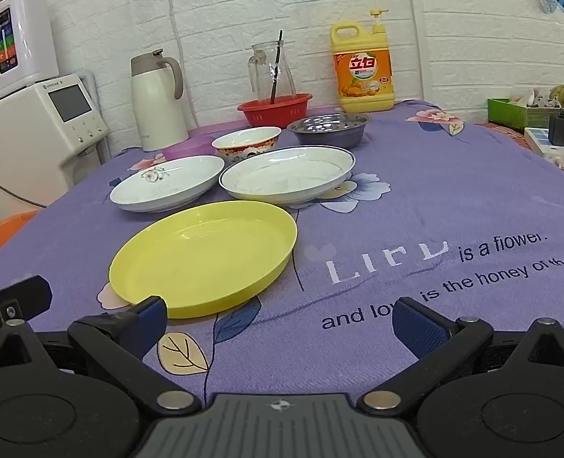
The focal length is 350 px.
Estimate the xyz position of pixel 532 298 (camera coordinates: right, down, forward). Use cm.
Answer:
(17.6, 5.2, 20.0)

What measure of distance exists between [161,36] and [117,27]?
149 mm

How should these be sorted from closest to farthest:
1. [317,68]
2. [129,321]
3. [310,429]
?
1. [310,429]
2. [129,321]
3. [317,68]

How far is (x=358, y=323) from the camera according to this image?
22.5 centimetres

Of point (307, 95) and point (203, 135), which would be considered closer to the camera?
point (307, 95)

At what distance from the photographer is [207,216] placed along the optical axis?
0.39 metres

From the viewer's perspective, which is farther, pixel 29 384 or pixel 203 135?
pixel 203 135

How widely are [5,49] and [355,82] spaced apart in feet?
3.10

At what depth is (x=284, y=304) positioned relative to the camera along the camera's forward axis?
25.1 centimetres

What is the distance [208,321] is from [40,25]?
966 millimetres

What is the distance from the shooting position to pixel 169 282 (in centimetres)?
30.1

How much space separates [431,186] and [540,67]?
939 millimetres

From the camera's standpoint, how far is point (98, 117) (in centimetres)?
90.6

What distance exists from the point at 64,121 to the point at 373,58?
795mm

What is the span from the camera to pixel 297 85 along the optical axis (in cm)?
90.7

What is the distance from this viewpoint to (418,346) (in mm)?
108

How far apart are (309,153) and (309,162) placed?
0.02 m

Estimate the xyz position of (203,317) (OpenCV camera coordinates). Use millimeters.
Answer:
(-58, 65, 249)

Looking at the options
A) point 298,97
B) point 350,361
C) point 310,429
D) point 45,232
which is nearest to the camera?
point 310,429

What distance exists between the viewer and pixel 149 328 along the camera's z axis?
112 mm

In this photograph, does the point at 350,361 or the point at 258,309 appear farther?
the point at 258,309

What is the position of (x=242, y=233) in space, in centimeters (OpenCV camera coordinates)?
(-4.0, 0.4, 35.8)

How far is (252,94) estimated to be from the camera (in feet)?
3.03
